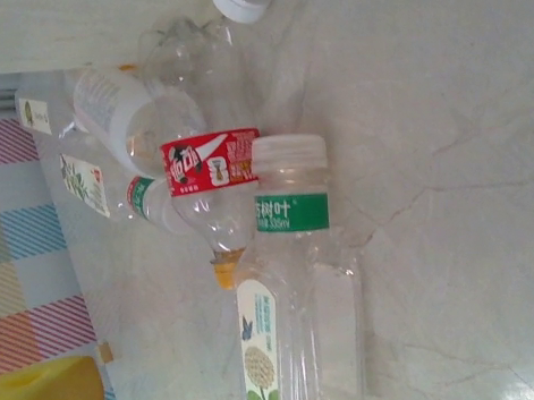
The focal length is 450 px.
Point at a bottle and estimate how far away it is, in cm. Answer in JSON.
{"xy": [296, 275], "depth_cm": 22.1}
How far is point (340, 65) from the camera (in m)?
0.227
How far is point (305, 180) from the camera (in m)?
0.229
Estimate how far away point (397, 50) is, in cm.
20.1
